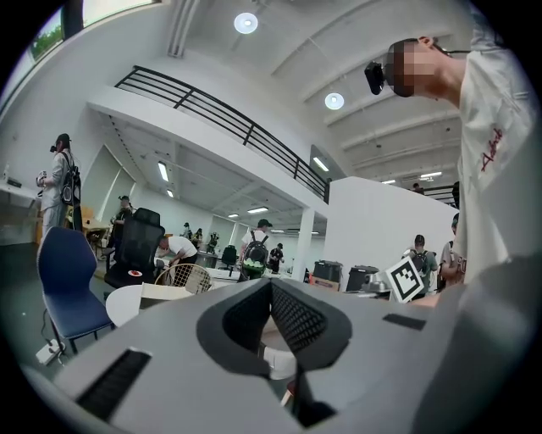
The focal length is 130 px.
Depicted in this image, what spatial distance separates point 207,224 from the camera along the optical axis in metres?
5.921

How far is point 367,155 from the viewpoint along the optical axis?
16.076 feet

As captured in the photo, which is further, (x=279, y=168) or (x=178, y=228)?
(x=178, y=228)

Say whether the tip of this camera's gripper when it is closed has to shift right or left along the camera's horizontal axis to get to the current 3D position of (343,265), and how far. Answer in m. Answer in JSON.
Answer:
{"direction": "right", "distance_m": 1.877}

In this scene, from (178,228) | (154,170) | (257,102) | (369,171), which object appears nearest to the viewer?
(257,102)

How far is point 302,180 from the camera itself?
10.936 feet

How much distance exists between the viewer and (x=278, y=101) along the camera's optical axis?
3101mm

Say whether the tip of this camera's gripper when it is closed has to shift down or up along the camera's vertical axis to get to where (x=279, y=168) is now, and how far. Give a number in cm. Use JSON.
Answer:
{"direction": "up", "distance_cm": 107.7}

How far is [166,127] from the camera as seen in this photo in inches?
54.52

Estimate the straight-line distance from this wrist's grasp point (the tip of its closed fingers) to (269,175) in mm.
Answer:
2537

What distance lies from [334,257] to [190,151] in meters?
4.286

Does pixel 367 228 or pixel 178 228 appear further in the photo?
pixel 178 228

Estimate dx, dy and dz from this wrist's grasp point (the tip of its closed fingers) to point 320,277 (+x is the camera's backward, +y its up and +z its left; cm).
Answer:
(-238.9, -128.3, -107.8)

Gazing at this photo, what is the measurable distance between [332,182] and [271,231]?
11.542 ft

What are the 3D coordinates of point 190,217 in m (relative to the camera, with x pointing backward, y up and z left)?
(-5.497, -0.080, 3.741)

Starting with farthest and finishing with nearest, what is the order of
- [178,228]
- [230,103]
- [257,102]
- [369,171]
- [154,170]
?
[369,171] → [178,228] → [154,170] → [257,102] → [230,103]

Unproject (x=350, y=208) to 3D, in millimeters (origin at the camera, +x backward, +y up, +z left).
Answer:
(-3302, 194, -2281)

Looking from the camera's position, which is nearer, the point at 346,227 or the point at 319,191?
the point at 346,227

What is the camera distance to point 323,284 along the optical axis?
2.310 m

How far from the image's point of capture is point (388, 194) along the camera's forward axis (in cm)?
270.5

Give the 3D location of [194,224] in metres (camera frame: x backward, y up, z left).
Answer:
(-5.570, -0.404, 3.603)

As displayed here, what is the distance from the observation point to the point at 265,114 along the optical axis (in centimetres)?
283.8

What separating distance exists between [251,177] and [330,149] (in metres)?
3.977

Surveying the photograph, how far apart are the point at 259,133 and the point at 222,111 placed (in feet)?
3.154

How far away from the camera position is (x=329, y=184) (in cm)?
401.2

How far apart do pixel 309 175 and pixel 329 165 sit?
2.672 m

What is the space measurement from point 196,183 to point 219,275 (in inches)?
125.80
